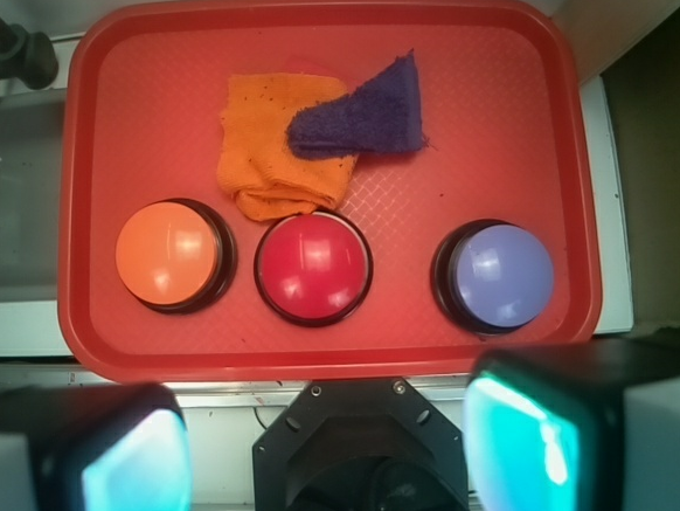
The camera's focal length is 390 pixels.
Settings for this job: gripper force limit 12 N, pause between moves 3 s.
**Question:** What distance separates the orange button located at x=168, y=254 from the purple button located at x=502, y=276?
**Answer:** About 24.4 cm.

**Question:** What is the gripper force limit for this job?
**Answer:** 12 N

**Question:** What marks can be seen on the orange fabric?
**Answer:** It has small dark specks scattered on it.

**Question:** distance from camera to the purple cloth located at x=365, y=117?
**Answer:** About 28.8 cm.

**Question:** From this vantage point, how far off is the orange cloth located at x=269, y=156?
**Answer:** About 29.0 cm.

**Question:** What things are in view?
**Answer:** Tray, three round buttons, two cloths, gripper fingers

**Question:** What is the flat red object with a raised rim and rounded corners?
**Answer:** It is a red plastic tray.

